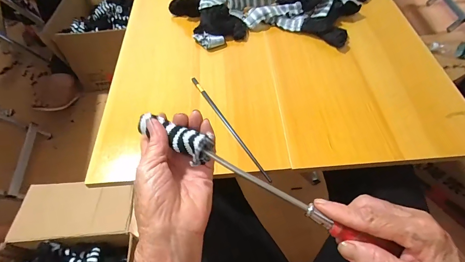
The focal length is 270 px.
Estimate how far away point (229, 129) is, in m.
0.426
